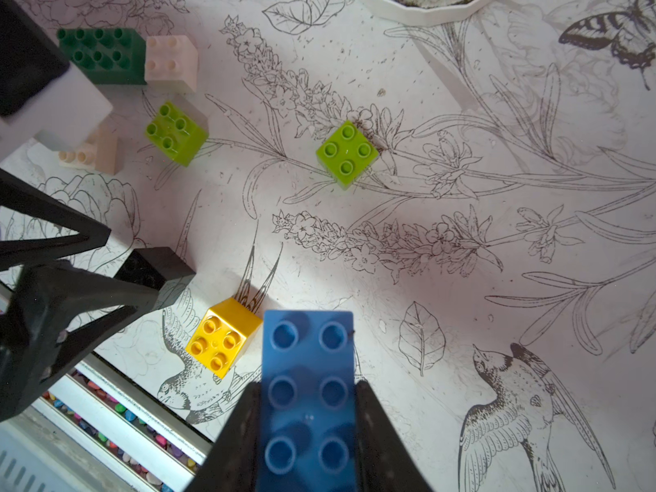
Which is further into the scene, the spot at pixel <196, 439> or the spot at pixel <313, 316>? The spot at pixel <196, 439> is further.
Calculate the distance from the spot at pixel <58, 415> to the spot at pixel <313, 316>. [m] About 0.282 m, straight-line.
I want to know how far the spot at pixel <615, 59> is from the camera. [m] About 0.205 m.
